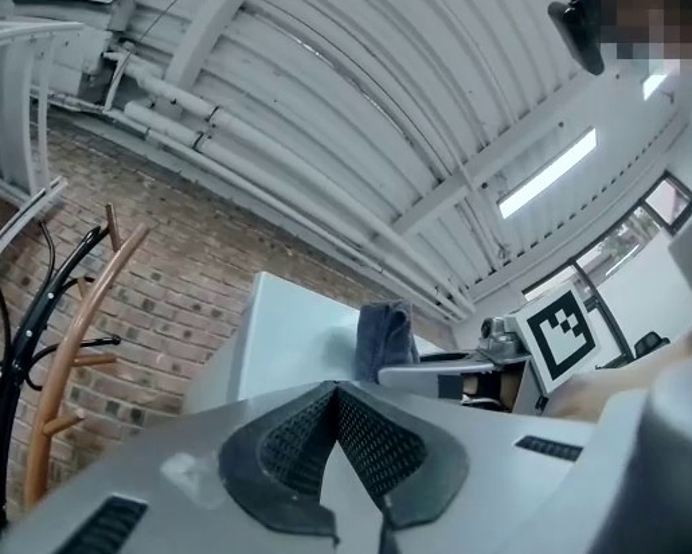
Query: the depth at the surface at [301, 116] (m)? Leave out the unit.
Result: 1.093
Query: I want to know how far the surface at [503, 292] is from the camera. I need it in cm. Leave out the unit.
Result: 252.8
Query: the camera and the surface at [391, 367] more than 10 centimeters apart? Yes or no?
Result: yes
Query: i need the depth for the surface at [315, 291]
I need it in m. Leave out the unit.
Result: 1.190
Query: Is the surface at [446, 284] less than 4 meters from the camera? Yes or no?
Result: yes
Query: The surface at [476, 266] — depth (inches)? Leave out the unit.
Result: 98.1
